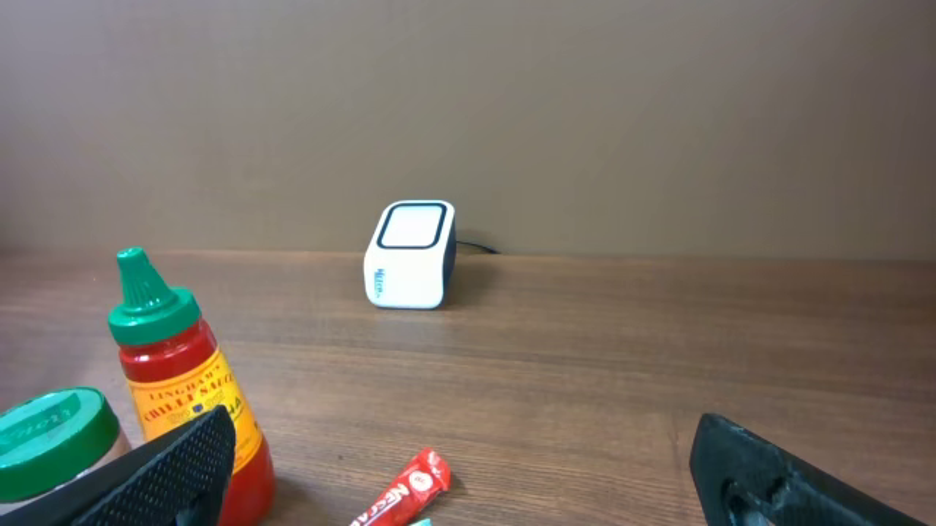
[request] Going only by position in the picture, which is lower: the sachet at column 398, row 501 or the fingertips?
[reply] the sachet at column 398, row 501
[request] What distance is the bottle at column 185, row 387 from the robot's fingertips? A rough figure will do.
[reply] ~8 inches
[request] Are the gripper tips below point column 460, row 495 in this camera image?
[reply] nope
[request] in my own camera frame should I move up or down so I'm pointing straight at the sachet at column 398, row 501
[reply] down
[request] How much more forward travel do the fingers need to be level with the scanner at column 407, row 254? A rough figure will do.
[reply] ~16 inches
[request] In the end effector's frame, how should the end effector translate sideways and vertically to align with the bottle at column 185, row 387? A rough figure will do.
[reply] left: 6 inches and down: 4 inches
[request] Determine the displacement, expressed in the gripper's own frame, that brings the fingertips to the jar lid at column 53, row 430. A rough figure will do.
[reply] left: 9 inches, down: 5 inches and forward: 5 inches
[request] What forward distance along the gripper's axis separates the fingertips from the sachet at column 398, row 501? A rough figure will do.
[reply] ~5 inches
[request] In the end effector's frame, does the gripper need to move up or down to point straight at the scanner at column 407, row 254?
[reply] down
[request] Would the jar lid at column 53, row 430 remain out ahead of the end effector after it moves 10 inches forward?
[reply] nope
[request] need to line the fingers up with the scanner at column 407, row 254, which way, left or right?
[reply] left
